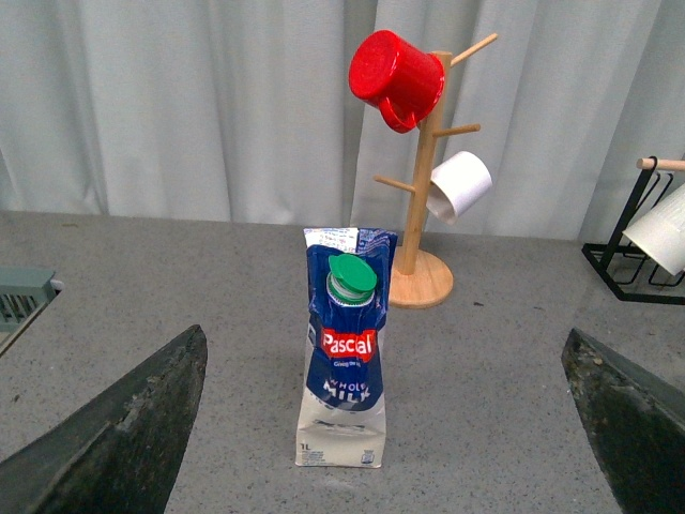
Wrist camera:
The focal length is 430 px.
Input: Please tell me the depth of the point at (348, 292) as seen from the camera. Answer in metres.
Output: ~0.266 metres
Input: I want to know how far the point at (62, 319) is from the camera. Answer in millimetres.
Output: ~497 millimetres
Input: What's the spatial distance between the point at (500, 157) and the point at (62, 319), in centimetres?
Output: ~62.0 centimetres
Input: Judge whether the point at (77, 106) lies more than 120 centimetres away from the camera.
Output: no
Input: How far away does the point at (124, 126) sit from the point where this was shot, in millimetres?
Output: ~629 millimetres
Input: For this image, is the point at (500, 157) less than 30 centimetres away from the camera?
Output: no
